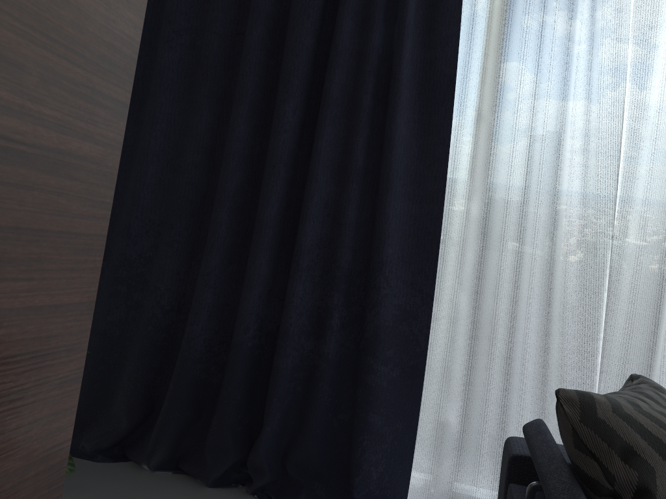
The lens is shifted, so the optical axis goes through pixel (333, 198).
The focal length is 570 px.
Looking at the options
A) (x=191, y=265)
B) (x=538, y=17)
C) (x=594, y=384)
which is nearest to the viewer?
(x=594, y=384)

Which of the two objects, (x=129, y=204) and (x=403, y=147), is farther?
(x=129, y=204)

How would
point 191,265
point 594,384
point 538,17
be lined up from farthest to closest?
point 191,265 → point 538,17 → point 594,384

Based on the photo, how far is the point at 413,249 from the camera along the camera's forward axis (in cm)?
215

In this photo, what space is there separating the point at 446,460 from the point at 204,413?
37.3 inches

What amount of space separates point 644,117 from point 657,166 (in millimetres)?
184

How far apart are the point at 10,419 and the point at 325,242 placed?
1412 mm

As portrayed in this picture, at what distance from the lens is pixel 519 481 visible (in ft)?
4.70

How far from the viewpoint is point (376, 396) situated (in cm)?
208

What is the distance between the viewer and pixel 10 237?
86 centimetres

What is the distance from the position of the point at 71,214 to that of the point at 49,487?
49cm

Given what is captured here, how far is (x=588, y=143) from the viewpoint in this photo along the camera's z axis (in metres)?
2.09

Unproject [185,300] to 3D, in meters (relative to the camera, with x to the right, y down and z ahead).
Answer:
(-0.60, 0.42, 2.34)

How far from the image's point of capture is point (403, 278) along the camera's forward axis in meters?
2.14

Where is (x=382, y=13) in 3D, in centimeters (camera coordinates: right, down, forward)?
(19, -73, 227)

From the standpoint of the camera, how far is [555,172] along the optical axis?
208 cm

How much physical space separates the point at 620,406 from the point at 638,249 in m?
1.16

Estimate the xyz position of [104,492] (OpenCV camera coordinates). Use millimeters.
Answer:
(-794, 1022, 1996)

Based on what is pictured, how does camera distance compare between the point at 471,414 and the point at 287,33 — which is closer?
the point at 471,414

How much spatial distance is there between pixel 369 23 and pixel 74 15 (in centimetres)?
149

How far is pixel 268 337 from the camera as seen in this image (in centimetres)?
226

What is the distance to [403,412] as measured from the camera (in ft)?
6.87

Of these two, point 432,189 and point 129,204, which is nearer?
point 432,189
